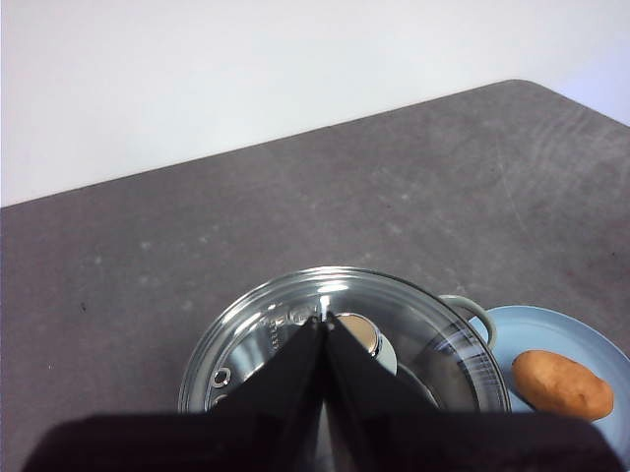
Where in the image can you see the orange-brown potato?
(561, 384)
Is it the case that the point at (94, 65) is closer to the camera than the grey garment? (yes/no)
not in view
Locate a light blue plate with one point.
(519, 327)
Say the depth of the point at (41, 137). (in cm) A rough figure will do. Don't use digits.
sixty-eight centimetres
